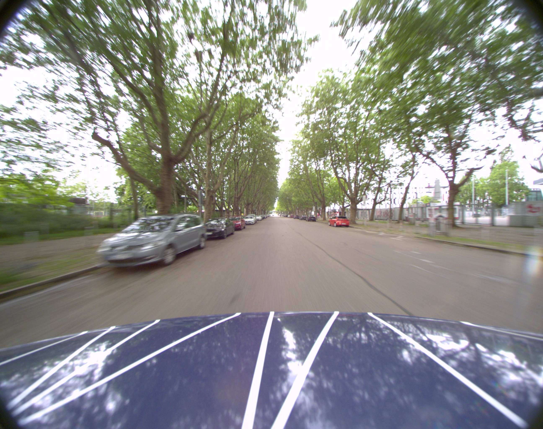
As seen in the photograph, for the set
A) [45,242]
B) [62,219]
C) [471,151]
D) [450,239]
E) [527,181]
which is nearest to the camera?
[45,242]

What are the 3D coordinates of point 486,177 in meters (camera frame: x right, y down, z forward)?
(70.50, -12.93, 62.88)

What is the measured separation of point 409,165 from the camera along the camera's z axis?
102 feet

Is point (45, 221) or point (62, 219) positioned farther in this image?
point (62, 219)

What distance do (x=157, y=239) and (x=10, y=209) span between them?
485 inches

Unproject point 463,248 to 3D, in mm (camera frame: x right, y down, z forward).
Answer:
(9709, 1611, 9715)

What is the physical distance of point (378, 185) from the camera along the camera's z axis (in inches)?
1645

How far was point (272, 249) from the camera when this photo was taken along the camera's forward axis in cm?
890

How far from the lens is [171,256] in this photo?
20.6 feet

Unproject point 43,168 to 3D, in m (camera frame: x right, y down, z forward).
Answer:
(-24.81, -5.21, 20.62)

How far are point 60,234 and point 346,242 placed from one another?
63.1 ft

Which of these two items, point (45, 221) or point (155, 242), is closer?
point (155, 242)

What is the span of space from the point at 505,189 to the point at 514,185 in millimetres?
6377

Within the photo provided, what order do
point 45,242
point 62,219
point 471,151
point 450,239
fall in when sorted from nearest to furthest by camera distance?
point 45,242 → point 450,239 → point 62,219 → point 471,151

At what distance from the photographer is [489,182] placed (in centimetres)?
6250

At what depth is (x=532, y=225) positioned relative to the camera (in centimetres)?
1815

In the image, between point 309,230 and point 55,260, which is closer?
point 55,260

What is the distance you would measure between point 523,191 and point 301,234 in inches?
3373

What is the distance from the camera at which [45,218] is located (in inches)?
593

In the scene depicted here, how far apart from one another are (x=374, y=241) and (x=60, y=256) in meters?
15.3

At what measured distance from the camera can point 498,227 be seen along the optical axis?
20214 millimetres

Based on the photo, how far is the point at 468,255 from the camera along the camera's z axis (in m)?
8.00

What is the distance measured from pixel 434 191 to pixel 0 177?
110 ft
